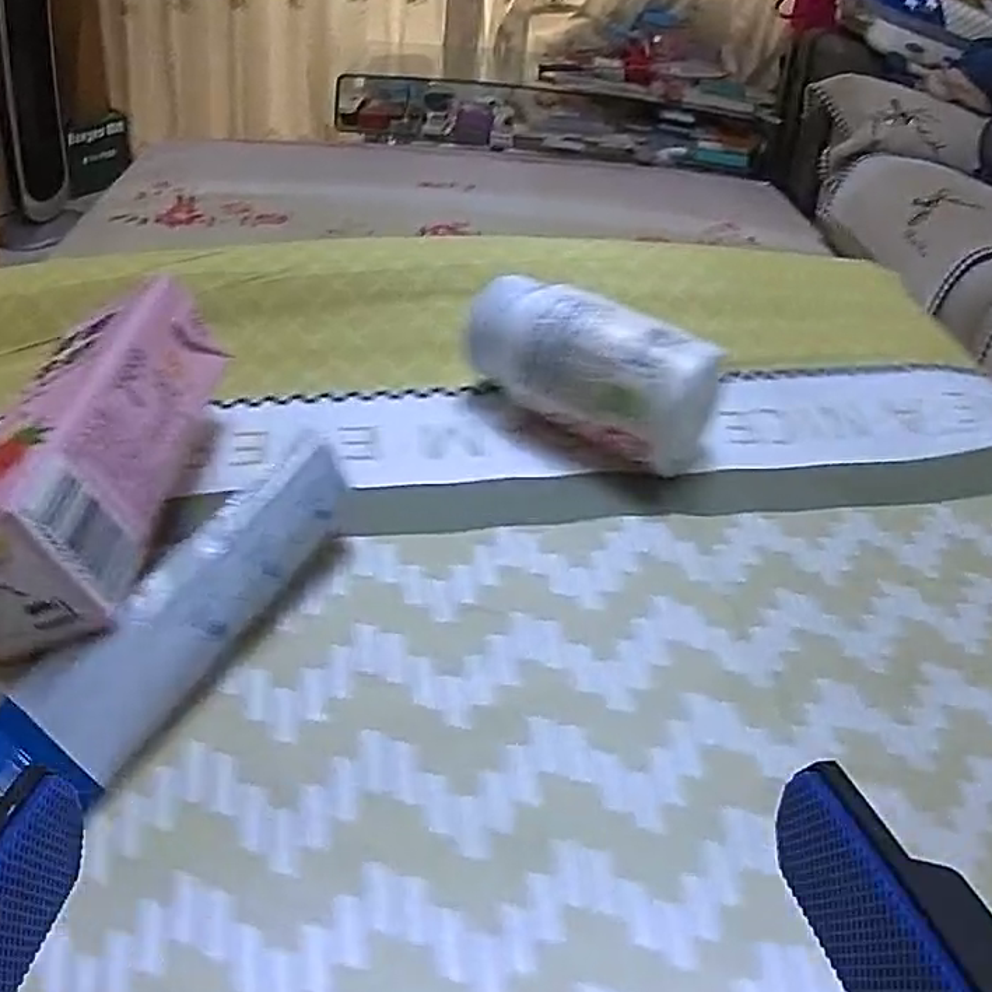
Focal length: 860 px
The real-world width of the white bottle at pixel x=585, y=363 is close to 0.04 m.
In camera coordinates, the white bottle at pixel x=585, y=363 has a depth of 0.27 m.
